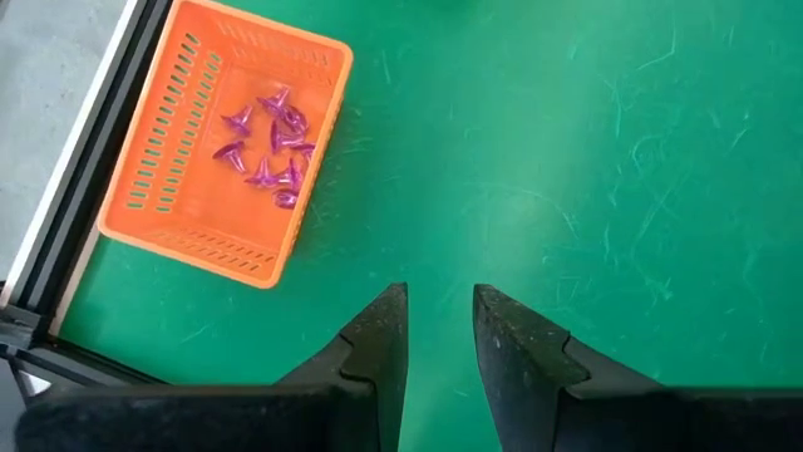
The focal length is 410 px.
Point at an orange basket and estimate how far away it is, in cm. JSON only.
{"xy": [149, 163], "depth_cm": 25.7}
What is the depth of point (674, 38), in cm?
29.8
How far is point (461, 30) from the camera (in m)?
0.30
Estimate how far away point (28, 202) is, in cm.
111.6
